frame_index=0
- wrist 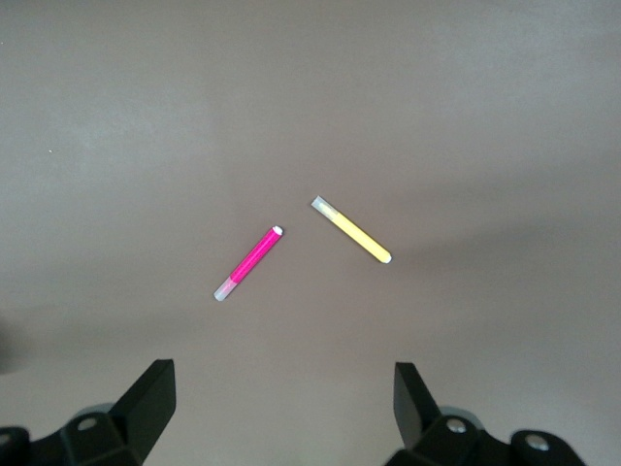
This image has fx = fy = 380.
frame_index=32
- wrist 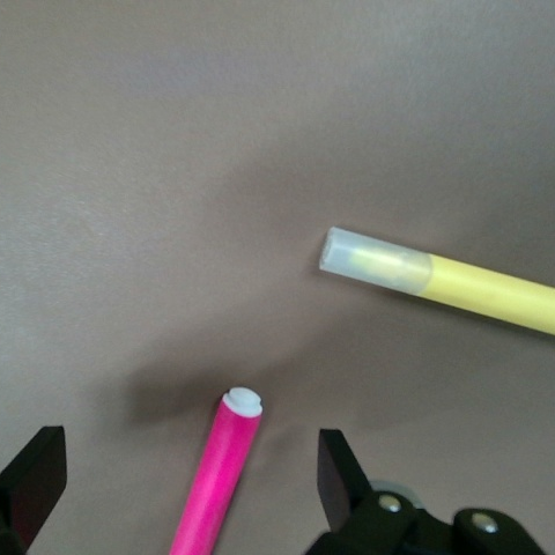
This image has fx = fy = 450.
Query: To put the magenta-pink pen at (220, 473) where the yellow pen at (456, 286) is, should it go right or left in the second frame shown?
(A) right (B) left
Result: (A) right
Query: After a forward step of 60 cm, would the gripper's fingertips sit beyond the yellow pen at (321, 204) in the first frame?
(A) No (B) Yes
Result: (B) Yes
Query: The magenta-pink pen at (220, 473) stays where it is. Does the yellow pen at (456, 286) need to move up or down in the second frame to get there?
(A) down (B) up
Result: (A) down
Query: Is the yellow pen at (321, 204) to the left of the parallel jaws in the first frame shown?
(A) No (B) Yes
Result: (A) No
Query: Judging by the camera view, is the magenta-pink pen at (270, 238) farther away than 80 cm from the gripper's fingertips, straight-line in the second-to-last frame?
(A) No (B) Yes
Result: (A) No
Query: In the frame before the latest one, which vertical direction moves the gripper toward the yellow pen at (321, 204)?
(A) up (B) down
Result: (A) up
